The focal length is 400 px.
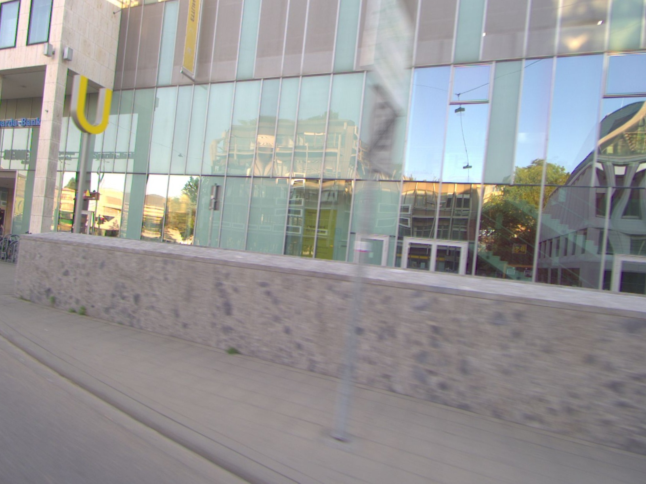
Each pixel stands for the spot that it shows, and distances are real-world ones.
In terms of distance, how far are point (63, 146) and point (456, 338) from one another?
26318 millimetres

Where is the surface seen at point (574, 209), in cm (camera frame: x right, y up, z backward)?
(2661, 323, -4389)

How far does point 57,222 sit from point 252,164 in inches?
526

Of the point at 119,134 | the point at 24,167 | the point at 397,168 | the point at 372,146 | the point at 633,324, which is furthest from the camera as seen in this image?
the point at 24,167

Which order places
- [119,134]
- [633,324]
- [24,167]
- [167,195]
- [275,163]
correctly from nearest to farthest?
[633,324]
[275,163]
[167,195]
[119,134]
[24,167]

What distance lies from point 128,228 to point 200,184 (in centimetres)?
511

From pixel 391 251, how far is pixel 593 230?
31.2m

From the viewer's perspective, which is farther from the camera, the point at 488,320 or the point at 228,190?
the point at 228,190

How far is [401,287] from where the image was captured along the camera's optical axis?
14.9ft

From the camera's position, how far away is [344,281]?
479 centimetres

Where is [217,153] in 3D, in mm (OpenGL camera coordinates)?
(-5229, 4203, -19564)

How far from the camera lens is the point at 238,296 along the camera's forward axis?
524 centimetres

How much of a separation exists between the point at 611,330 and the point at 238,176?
671 inches

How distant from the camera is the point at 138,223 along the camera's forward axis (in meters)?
21.0

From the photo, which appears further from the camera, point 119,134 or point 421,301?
point 119,134

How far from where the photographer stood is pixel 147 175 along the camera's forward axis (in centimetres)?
2095

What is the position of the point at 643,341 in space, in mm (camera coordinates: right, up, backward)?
(2946, -890, -3816)

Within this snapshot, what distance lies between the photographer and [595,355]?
155 inches

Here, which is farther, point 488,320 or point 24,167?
point 24,167

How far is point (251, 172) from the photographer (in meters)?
18.8

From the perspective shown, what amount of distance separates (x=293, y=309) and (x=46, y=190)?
19476mm

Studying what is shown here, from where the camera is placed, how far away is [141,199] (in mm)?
21055

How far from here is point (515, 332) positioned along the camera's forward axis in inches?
163
